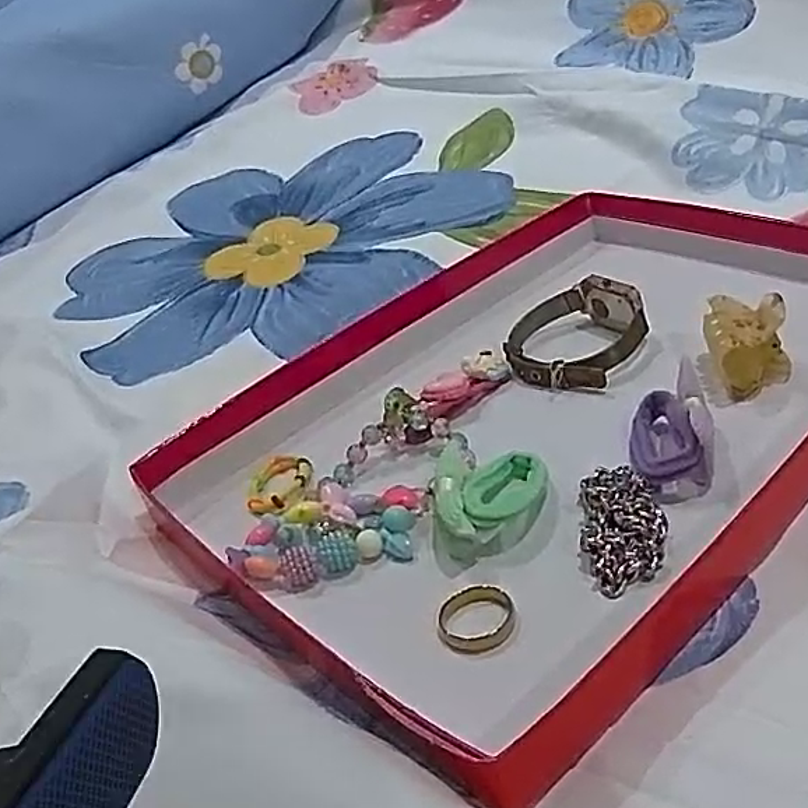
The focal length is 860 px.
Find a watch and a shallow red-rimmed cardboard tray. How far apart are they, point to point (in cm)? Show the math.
Watch: at (611, 304), depth ≈ 37.6 cm
Shallow red-rimmed cardboard tray: at (509, 777), depth ≈ 18.6 cm
Offset in the image plane ≈ 13.9 cm
Depth offset = 37.6 - 18.6 = 19.0 cm
Straight-line distance = √(offset in the image plane² + depth offset²) = √(13.9² + 19.0²) = 23.5 cm
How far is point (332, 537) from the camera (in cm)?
28.8
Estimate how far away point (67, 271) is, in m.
0.528
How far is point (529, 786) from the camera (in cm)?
19.2
